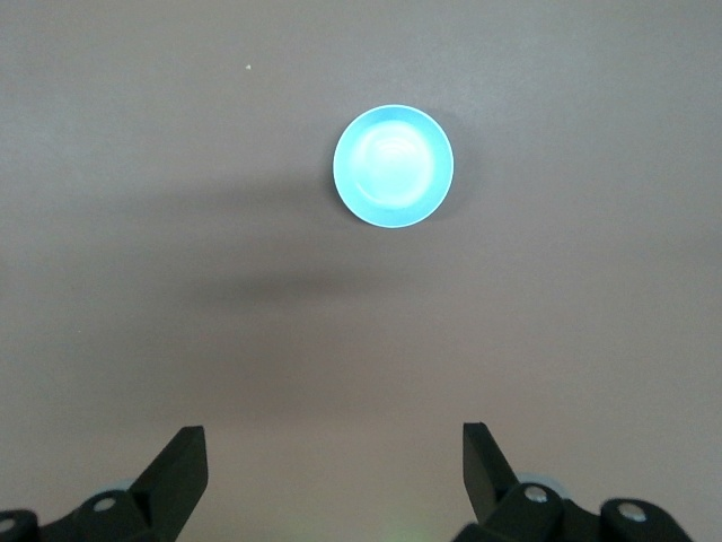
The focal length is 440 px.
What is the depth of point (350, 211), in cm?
49.7
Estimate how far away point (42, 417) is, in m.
0.594
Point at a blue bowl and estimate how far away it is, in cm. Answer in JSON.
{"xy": [394, 165], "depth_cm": 47.5}
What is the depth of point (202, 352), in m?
0.556
